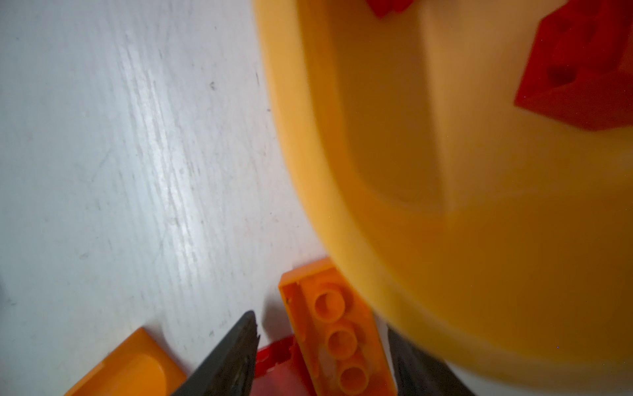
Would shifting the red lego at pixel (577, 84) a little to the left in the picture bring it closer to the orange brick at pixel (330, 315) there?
yes
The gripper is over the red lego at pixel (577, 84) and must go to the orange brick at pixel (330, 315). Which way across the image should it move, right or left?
left
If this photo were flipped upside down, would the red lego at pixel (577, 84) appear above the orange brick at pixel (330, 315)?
no
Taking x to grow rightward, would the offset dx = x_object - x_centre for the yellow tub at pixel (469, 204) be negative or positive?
positive
